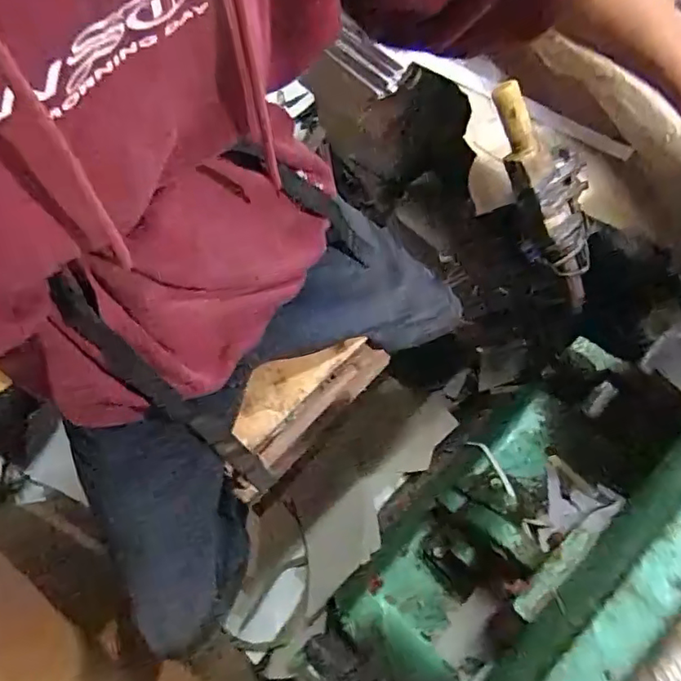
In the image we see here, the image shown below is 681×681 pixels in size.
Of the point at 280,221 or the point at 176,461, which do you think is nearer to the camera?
the point at 280,221

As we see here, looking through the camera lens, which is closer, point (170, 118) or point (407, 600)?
point (170, 118)

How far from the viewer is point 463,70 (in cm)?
81.7

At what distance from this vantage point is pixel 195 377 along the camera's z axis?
48.5cm

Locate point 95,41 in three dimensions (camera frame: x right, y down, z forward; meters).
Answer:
(-0.096, -0.117, 0.233)

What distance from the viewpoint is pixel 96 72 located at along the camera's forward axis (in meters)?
0.245

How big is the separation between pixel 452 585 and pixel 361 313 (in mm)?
476

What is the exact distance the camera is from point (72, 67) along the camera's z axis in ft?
0.764

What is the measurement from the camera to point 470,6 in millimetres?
434

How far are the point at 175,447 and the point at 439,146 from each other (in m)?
0.986

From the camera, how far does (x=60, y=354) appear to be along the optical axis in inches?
17.72

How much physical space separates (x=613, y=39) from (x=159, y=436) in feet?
1.680

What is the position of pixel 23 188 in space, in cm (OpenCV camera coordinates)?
(-14.1, -6.7, 26.1)

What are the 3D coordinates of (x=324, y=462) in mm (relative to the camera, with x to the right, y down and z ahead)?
(-33, 274, 1232)

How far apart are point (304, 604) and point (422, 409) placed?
0.488m

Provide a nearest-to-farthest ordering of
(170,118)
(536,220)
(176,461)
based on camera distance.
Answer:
(170,118)
(176,461)
(536,220)

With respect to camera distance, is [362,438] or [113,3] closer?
[113,3]

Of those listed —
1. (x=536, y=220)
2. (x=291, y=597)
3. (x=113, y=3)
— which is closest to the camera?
(x=113, y=3)

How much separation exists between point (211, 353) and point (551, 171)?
48.1 centimetres

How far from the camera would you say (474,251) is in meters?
1.271

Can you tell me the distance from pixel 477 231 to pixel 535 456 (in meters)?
0.574

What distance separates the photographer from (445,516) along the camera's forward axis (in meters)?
0.815

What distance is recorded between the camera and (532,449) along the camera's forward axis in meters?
0.897
